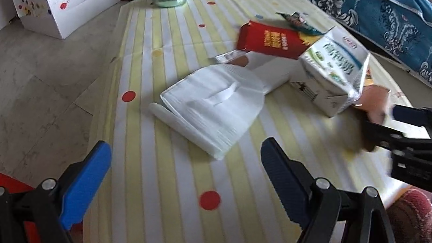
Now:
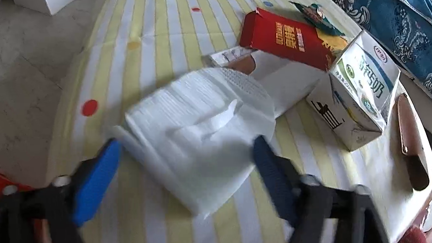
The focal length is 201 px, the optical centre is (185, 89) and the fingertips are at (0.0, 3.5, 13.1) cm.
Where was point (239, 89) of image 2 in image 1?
[237, 76]
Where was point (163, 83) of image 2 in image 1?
[182, 76]
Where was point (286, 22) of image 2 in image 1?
[273, 29]
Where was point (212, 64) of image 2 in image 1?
[216, 62]
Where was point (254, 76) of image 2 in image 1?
[248, 67]
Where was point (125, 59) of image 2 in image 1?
[152, 63]
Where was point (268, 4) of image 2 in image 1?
[259, 17]
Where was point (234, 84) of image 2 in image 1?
[233, 73]
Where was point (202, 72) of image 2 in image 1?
[210, 67]
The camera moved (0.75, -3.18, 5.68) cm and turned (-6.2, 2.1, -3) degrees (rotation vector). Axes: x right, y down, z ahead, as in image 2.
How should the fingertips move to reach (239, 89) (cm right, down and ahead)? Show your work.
Match in image 1: (237, 76)
Lens distortion: small
Without the rotation = (237, 76) rotated by (6.2, -2.1, 3) degrees = (231, 57)
Shift in y = 57 - 89 = -32 px
Pixels from centre = 57 - 89 = -32 px
Depth = (focal length · move down - pixels from centre · move ahead) / shift = (201 · (-3.18) - (-32) · 5.68) / (-32) = (-639.18 - (-181.76)) / (-32) = -457.42 / (-32) = 14.3 cm
Right of the camera ≈ 4.0 cm
Down from the camera ≈ 0.0 cm
From the fingertips = (right, down, depth) - fingertips = (4.0, 0.0, 14.3) - (0.0, 3.5, 13.1) = (4.0, -3.5, 1.2) cm
Between the fingers? no
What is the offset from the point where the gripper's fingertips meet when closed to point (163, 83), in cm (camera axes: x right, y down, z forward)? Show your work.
Match in image 1: (182, 76)
Lens distortion: small
Without the rotation = (182, 76) rotated by (6.2, -2.1, 3) degrees = (176, 54)
Shift in y = 54 - 83 = -29 px
Pixels from centre = 54 - 89 = -35 px
Depth = (focal length · move down - pixels from centre · move ahead) / shift = (201 · (-3.18) - (-35) · 5.68) / (-29) = (-639.18 - (-198.8)) / (-29) = -440.38 / (-29) = 15.2 cm
Right of the camera = (x - centre x) · depth / focal length = (163 - 185) · 15.2 / 201 = -1.7 cm
Down from the camera = (y - centre y) · depth / focal length = (83 - 89) · 15.2 / 201 = -0.5 cm
From the fingertips = (right, down, depth) - fingertips = (-1.7, -0.5, 15.2) - (0.0, 3.5, 13.1) = (-1.7, -4.0, 2.1) cm
Between the fingers? no
